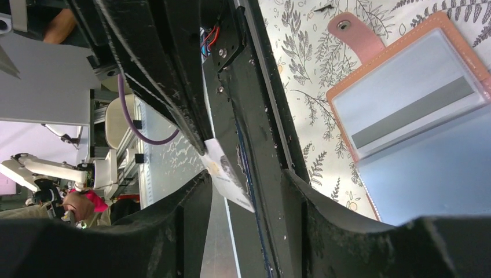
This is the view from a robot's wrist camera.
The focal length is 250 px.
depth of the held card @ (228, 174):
0.17 m
